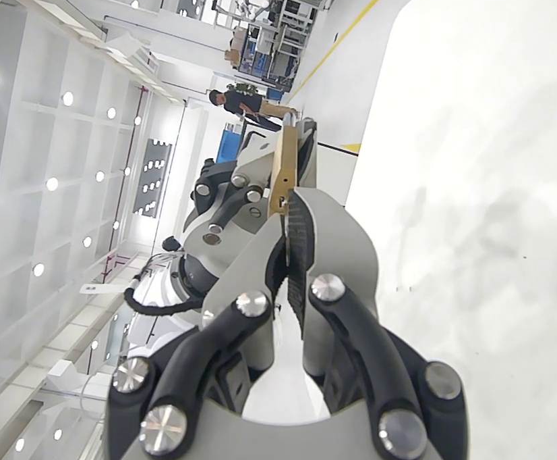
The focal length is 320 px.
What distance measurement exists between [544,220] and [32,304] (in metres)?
6.11

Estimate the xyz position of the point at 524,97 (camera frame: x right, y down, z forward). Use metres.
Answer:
(0.177, -0.094, 0.215)

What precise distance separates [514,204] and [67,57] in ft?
18.36

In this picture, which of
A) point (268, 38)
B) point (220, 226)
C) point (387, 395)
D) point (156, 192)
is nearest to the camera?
point (387, 395)

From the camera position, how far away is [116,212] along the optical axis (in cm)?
632.3

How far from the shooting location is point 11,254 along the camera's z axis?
417.9cm

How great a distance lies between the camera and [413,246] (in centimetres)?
32.2

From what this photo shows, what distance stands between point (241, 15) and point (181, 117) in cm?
223.2

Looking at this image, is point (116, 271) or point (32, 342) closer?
point (32, 342)

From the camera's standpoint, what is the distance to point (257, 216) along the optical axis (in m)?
0.20

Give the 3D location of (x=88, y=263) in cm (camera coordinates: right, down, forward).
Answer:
(-346.9, 59.4, 591.1)

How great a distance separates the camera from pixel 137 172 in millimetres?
6278

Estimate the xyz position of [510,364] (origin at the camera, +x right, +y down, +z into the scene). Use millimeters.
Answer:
(143, 82, 195)

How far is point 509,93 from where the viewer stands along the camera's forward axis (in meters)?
0.23

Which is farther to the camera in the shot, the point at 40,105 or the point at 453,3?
the point at 40,105

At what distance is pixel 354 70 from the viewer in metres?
3.07

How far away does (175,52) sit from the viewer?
5158 mm

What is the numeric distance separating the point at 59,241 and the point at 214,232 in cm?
596.4

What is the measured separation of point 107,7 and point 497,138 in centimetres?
578.7

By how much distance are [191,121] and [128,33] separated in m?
1.97

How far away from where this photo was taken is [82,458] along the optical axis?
4.96 metres

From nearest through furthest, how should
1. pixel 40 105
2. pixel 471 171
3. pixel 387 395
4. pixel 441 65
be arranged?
pixel 387 395 < pixel 471 171 < pixel 441 65 < pixel 40 105

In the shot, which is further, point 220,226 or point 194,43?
point 194,43
